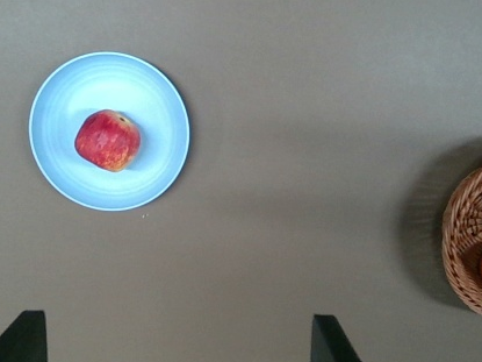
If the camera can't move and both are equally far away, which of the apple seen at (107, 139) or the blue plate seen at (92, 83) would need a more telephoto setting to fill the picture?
The apple.
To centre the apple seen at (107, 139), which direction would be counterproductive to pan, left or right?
Right.
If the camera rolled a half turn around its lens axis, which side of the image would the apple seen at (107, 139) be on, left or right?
Right.
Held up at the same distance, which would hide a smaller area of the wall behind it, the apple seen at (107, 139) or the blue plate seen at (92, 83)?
The apple.
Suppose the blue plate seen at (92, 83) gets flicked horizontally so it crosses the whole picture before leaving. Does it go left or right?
Right.
